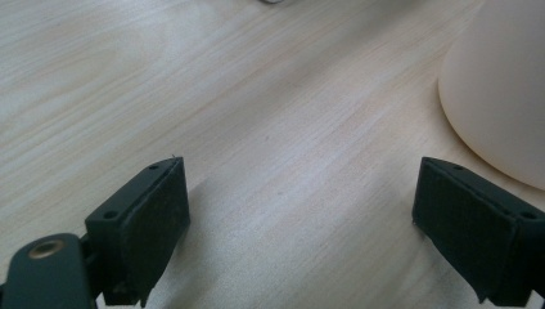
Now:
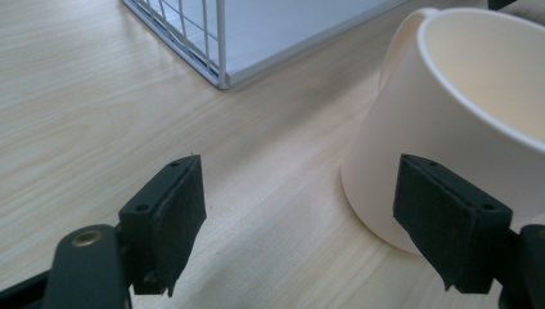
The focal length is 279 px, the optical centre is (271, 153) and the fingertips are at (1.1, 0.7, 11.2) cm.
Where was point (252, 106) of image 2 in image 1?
[309, 20]
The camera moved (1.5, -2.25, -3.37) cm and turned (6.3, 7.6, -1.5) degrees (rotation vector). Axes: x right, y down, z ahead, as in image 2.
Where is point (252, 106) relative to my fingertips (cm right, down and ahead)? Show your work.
Same point in image 1: (309, 20)
Lens distortion: small
With the camera's turn undone = (309, 20) rotated by (-6.3, -7.6, 1.5) degrees = (274, 57)
Shift in y = 57 - 106 = -49 px
Pixels from centre = 57 - 153 = -96 px
Depth = (focal length · move down - pixels from centre · move ahead) / shift = (279 · (-2.25) - (-96) · (-3.37)) / (-49) = (-627.75 - 323.52) / (-49) = -951.27 / (-49) = 19.4 cm
Right of the camera = (x - centre x) · depth / focal length = (252 - 271) · 19.4 / 279 = -1.3 cm
Down from the camera = (y - centre y) · depth / focal length = (106 - 153) · 19.4 / 279 = -3.3 cm
From the fingertips = (right, down, depth) - fingertips = (-1.3, -3.3, 19.4) - (1.1, 0.7, 11.2) = (-2.4, -4.0, 8.2) cm
Would closing now pinch that exact spot? no
